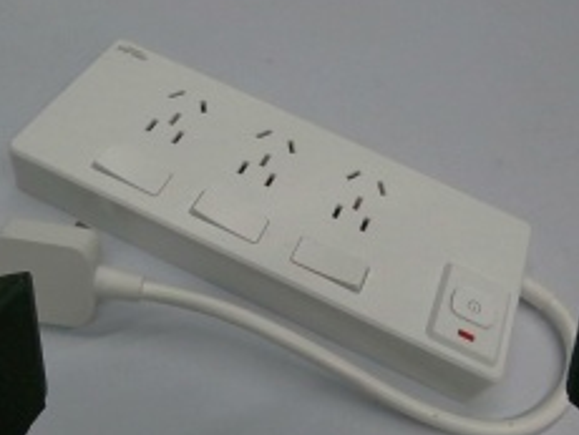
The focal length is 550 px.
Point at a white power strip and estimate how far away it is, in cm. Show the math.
Pixel: (278, 250)
Opposite edges: (52, 104), (512, 319)
Size in the image = sqrt((512 - 52)^2 + (319 - 104)^2) = 508 px
True size ≈ 20.9 cm
Distance from the camera = focal length * true size / size in the image = 550 * 20.9 / 508 = 22.6 cm
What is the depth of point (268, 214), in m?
0.221
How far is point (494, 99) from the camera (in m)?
0.326
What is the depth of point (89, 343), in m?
0.206
